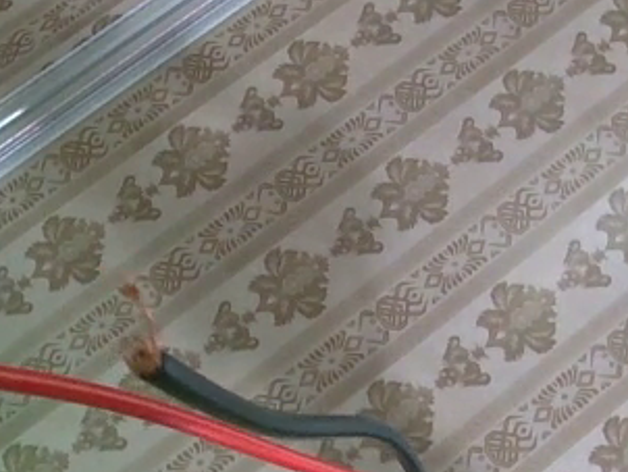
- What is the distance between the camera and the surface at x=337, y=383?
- 67.3 cm.
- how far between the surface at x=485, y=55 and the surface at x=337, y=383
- 32.4 cm.
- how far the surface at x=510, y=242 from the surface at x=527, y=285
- 4.0 cm.
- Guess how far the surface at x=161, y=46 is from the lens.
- 72.5 cm.
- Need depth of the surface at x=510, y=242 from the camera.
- 70.4 cm.
